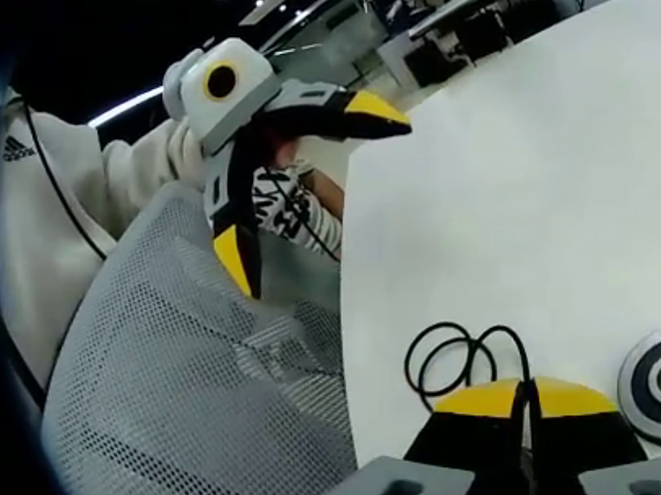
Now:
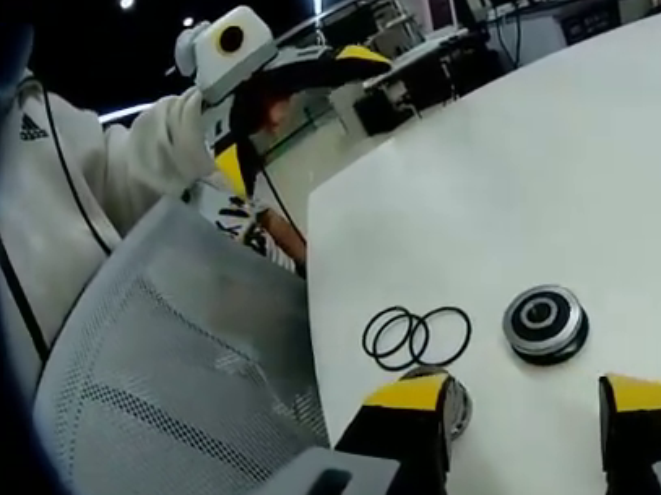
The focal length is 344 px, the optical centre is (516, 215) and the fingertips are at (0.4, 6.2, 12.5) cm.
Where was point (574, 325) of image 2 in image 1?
out of view
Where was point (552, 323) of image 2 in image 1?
out of view
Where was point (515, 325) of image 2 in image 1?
[637, 392]
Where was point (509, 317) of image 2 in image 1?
[628, 376]
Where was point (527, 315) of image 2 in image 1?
[656, 381]
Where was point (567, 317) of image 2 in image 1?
out of view
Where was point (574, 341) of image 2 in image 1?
out of view
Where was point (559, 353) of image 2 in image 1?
out of view
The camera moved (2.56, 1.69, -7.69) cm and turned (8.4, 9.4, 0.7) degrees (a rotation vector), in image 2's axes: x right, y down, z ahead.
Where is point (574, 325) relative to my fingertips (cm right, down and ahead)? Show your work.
Match in image 1: out of view, so can't triangulate
Estimated depth ≈ 15.9 cm
Right of the camera ≈ 2.8 cm
Down from the camera ≈ 5.3 cm
Offset = (right, down, depth) − fingertips = (2.8, 5.3, 15.9) − (0.4, 6.2, 12.5) = (2.4, -0.9, 3.4) cm
Between the fingers? no
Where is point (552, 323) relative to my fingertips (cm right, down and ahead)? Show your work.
Match in image 1: out of view, so can't triangulate
Estimated depth ≈ 16.2 cm
Right of the camera ≈ 1.8 cm
Down from the camera ≈ 5.3 cm
Offset = (right, down, depth) − fingertips = (1.8, 5.3, 16.2) − (0.4, 6.2, 12.5) = (1.4, -0.9, 3.7) cm
Between the fingers? no
